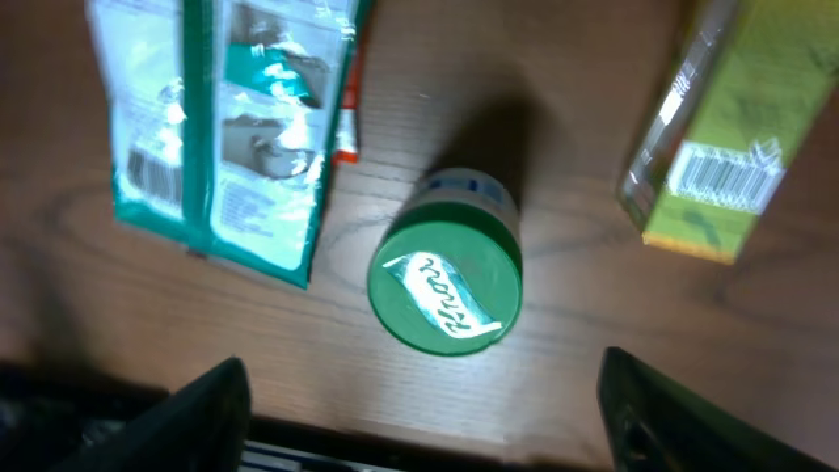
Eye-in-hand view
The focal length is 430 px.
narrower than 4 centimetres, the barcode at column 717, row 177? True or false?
true
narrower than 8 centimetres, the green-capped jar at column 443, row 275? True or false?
true
